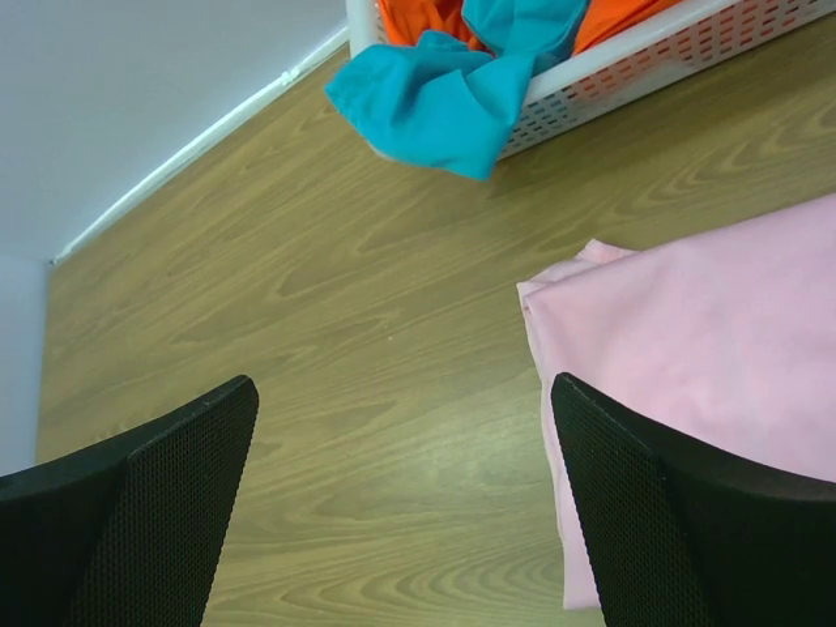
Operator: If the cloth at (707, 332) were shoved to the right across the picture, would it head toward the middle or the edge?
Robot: the edge
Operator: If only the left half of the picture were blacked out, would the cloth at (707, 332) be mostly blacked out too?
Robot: no
